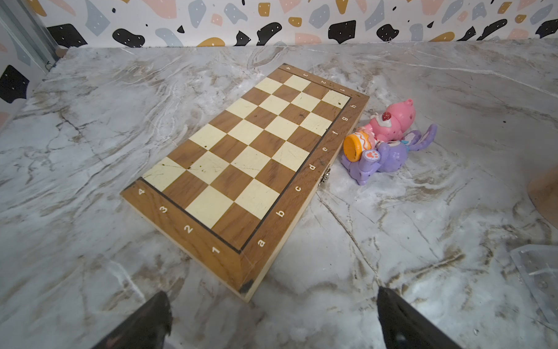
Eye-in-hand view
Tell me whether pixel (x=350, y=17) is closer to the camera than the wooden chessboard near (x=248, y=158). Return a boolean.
False
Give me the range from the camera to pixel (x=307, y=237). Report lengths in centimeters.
Roughly 17.7cm
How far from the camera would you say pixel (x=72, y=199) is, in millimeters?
Roughly 185mm
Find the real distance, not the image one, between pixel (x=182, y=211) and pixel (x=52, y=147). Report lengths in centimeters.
Roughly 19.4cm
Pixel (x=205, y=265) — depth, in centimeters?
Roughly 13.0cm
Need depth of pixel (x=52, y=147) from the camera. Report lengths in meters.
Roughly 0.220m
